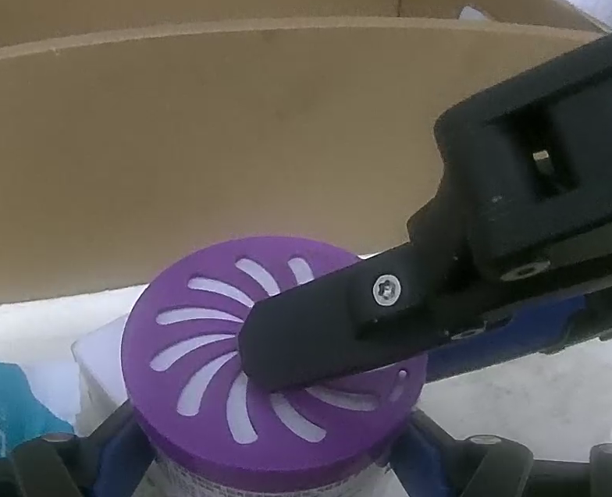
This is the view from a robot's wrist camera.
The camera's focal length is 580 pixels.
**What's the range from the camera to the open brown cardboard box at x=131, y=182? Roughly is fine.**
The distance from the camera to the open brown cardboard box at x=131, y=182 is 22 centimetres.

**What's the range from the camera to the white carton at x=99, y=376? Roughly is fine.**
The distance from the camera to the white carton at x=99, y=376 is 15 centimetres.

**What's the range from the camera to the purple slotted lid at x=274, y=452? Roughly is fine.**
The distance from the camera to the purple slotted lid at x=274, y=452 is 10 centimetres.

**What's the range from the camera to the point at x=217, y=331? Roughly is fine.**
The distance from the camera to the point at x=217, y=331 is 12 centimetres.

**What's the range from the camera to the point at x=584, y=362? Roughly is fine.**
The distance from the camera to the point at x=584, y=362 is 23 centimetres.

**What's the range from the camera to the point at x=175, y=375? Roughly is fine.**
The distance from the camera to the point at x=175, y=375 is 11 centimetres.

